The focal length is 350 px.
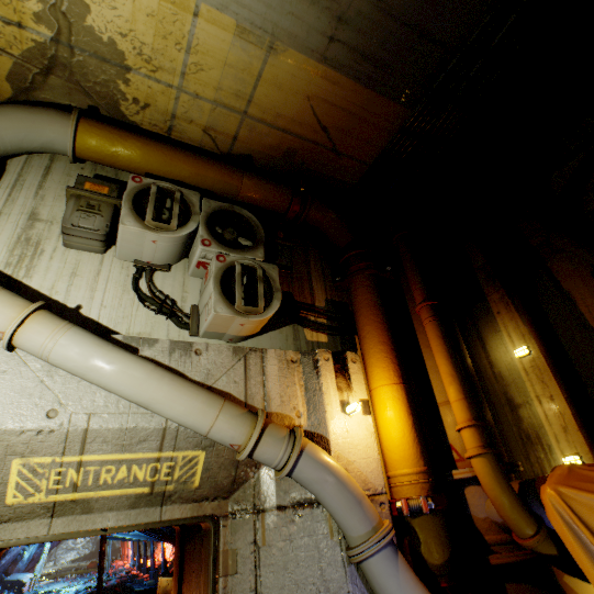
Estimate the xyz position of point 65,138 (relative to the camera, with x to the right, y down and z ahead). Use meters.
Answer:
(-2.63, -1.81, 4.02)

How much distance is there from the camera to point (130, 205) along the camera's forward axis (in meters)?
3.87

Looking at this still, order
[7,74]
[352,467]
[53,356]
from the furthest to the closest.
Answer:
[7,74]
[352,467]
[53,356]

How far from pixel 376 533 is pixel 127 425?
2343 mm

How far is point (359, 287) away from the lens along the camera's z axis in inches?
196

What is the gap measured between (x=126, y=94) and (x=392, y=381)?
4937 millimetres

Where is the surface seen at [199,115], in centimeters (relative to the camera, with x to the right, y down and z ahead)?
(-134, -252, 482)

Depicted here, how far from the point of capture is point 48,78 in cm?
426

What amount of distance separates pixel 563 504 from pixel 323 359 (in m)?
2.51

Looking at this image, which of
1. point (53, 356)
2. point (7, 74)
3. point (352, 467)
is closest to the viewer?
point (53, 356)

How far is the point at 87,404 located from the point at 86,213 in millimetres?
2038

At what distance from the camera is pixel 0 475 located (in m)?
2.84

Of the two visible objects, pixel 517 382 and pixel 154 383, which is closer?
pixel 154 383

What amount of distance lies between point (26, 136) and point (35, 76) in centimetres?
103

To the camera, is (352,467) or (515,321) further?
(515,321)

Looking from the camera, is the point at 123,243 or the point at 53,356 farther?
the point at 123,243

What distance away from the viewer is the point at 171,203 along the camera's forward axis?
14.1 ft

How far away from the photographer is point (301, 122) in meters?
5.02

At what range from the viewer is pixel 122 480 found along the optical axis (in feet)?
10.5

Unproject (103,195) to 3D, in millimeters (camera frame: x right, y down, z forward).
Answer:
(-2182, -1154, 4017)

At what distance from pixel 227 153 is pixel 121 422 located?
401cm

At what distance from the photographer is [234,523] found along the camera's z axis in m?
3.58

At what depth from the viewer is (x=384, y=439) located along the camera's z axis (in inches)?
159
